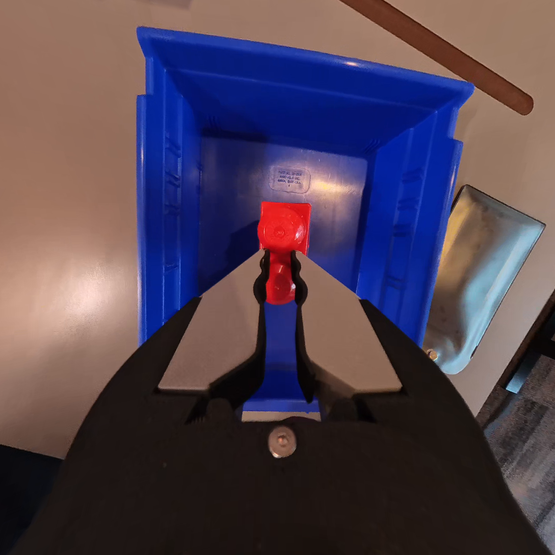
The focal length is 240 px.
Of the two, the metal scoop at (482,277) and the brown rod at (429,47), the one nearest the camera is the brown rod.
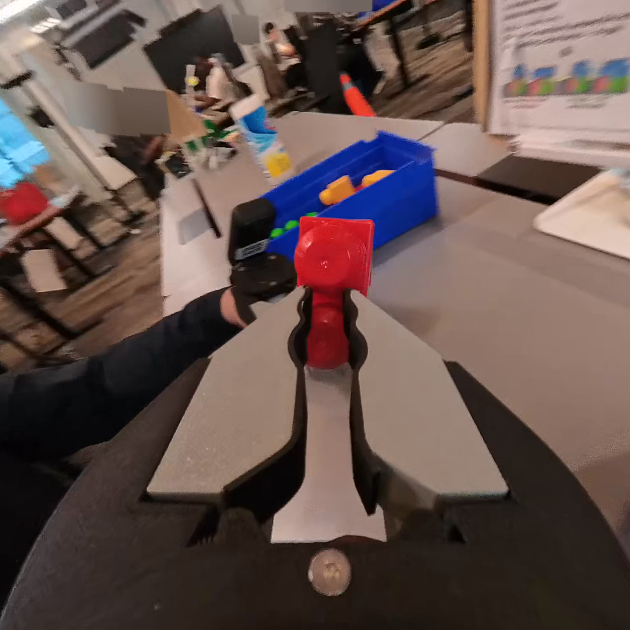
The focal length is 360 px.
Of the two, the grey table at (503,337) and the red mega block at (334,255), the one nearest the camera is the red mega block.
